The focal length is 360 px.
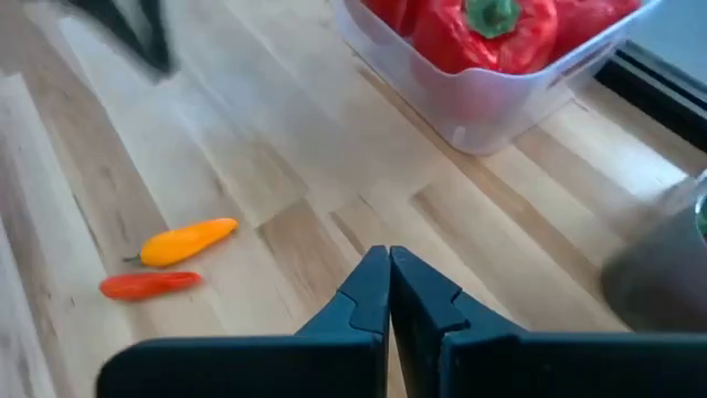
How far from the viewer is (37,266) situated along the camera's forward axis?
0.222 meters

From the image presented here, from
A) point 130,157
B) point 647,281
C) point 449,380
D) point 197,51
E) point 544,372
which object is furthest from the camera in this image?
point 197,51

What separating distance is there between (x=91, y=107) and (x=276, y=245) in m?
0.197

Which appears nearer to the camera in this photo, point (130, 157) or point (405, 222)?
point (405, 222)

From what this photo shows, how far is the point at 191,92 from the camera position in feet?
0.932

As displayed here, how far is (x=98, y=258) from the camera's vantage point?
0.735 feet

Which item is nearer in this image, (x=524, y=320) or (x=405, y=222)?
(x=524, y=320)

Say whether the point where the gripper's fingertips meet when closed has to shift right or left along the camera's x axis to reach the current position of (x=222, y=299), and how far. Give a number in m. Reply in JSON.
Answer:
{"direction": "left", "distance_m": 0.092}

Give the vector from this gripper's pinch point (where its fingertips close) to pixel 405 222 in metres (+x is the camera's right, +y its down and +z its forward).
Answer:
(0.019, -0.004, 0.121)

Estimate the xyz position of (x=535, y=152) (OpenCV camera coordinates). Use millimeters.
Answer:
(123, -34, 249)

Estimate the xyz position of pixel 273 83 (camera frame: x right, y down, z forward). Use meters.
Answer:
(-0.069, -0.093, 0.285)

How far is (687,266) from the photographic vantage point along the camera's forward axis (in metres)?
0.145

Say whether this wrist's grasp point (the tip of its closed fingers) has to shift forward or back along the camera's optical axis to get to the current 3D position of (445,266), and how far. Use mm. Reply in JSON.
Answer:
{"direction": "forward", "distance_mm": 107}

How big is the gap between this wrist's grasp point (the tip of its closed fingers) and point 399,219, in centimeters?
12.3

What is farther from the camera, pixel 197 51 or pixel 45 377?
pixel 197 51

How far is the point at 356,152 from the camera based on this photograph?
25.5cm

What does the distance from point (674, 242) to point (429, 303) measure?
0.152m

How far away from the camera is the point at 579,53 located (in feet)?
0.589

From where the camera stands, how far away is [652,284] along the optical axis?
16.7 cm

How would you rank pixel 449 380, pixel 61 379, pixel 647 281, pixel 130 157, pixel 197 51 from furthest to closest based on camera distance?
pixel 197 51 → pixel 130 157 → pixel 61 379 → pixel 647 281 → pixel 449 380

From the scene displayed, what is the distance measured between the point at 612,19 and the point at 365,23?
150 mm

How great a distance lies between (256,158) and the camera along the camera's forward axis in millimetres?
254

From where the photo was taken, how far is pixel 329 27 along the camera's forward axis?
0.313m

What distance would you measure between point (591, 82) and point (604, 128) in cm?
4.4

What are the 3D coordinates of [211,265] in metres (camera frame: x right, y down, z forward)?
(-0.091, 0.040, 0.220)

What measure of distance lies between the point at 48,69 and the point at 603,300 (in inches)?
17.63

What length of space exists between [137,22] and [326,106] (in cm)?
14.5
